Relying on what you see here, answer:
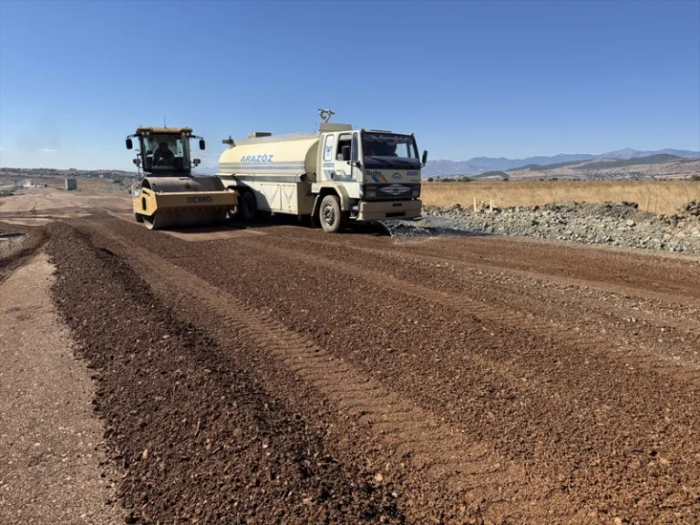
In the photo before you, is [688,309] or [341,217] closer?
[688,309]

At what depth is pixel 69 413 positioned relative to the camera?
4133mm

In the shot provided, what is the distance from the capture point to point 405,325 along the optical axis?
579 centimetres

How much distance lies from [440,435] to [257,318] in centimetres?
333

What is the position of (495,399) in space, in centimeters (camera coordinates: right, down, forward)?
(118, 111, 398)

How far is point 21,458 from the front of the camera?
11.5ft

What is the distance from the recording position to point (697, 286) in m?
7.65

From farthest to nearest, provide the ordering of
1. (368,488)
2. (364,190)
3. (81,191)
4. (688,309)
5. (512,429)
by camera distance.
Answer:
(81,191) > (364,190) > (688,309) > (512,429) > (368,488)

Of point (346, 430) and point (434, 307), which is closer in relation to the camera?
point (346, 430)

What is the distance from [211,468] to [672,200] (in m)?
25.4

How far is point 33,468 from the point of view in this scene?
11.1 ft

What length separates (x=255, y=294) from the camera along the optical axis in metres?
7.39

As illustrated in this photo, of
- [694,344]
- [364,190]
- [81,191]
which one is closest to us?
[694,344]

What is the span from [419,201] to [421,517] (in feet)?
40.1

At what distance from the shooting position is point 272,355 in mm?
5090

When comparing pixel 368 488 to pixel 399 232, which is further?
pixel 399 232

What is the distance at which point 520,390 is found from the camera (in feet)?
13.5

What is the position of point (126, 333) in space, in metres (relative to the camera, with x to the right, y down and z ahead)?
(-2.63, 0.83, 5.78)

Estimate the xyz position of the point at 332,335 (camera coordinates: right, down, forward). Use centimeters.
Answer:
(-20, 83, 555)

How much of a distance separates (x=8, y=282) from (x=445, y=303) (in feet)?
26.3

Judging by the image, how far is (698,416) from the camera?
12.0 ft

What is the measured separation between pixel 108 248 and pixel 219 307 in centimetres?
685

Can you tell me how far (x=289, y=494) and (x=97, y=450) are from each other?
162 cm
